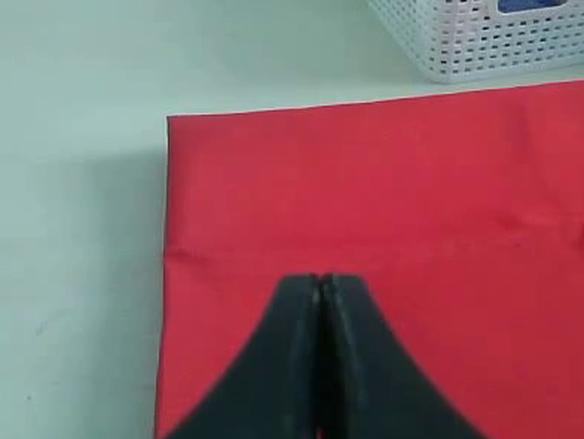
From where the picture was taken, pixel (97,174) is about 421 mm away.
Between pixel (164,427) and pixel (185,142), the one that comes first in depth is pixel (164,427).
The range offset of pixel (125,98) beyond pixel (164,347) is 163 mm.
